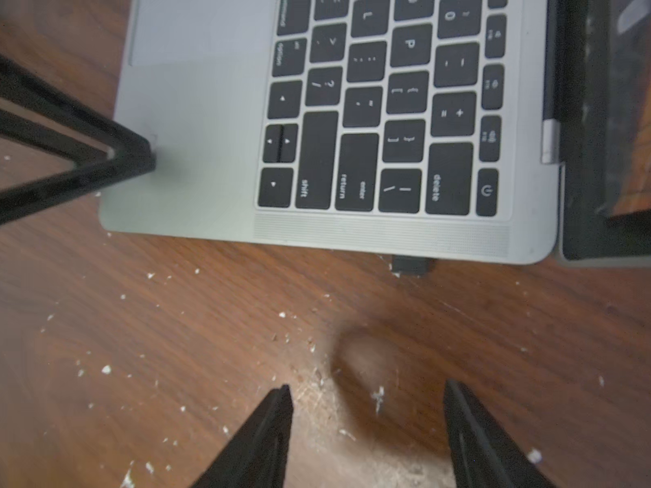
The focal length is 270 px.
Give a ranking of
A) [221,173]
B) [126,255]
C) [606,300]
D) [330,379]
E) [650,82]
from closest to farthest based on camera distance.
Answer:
1. [650,82]
2. [606,300]
3. [330,379]
4. [221,173]
5. [126,255]

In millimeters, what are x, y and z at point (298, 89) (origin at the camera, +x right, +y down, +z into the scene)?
(-11, -65, 127)

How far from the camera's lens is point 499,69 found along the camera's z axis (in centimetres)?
9.4

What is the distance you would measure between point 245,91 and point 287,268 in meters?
0.08

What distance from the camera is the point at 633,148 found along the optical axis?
0.197 feet

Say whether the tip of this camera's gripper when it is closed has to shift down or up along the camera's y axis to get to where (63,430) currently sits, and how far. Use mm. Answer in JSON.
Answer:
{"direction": "down", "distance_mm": 46}

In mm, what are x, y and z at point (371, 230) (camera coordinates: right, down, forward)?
(19, -5, 108)

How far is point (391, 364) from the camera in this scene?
0.359 feet

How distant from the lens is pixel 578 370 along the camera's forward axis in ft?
0.28

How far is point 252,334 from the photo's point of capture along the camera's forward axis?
0.13 metres

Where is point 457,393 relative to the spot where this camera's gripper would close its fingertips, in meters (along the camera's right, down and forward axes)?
(0.028, -0.008, -0.014)

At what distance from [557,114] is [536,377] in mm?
87

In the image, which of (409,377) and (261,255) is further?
(261,255)

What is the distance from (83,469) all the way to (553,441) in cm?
22.9

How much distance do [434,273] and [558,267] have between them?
0.143 ft

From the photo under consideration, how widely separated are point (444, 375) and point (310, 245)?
7.2 cm

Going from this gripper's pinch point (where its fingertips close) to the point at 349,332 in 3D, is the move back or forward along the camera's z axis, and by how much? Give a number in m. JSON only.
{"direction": "forward", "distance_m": 0.023}

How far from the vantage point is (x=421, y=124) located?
0.10 meters

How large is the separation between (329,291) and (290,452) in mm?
68

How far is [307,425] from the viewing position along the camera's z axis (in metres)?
0.12

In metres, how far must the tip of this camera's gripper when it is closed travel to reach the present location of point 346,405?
0.02

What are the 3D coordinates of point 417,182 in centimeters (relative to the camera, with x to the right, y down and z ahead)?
(3.6, -2.2, 10.3)

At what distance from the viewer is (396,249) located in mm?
104

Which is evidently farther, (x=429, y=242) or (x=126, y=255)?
(x=126, y=255)

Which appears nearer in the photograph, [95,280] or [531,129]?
[531,129]

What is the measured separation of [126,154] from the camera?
146 mm

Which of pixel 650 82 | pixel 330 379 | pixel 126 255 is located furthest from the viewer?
pixel 126 255
